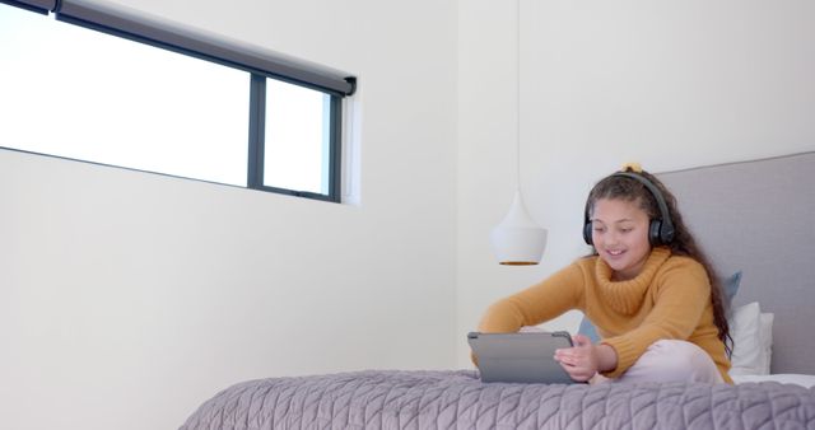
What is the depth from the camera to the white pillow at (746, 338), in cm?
281.1
